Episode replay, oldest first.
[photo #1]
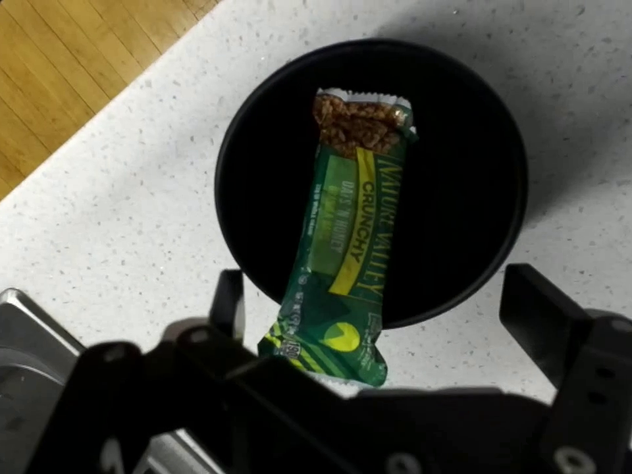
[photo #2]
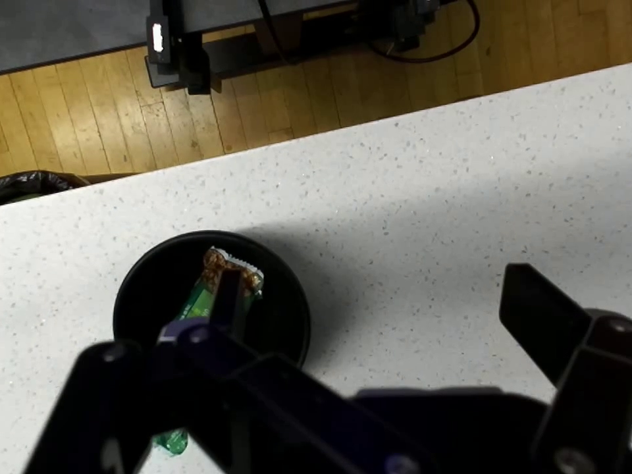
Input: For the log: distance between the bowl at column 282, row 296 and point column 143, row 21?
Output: 23.3cm
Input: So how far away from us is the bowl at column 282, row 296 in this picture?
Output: 30.9cm
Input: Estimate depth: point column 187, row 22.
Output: 34.8cm
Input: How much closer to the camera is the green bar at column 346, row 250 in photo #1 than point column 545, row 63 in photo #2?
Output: 92.5cm
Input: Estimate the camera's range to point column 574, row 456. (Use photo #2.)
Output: 7.5cm
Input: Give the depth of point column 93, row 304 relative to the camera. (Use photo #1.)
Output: 30.6cm
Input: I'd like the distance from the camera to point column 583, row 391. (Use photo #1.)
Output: 9.3cm
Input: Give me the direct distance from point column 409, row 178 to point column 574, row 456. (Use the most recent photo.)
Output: 27.7cm
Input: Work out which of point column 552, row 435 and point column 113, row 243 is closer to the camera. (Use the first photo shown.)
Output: Point column 552, row 435
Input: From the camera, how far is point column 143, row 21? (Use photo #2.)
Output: 35.5cm
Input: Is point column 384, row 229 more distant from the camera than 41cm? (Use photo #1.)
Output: Nope
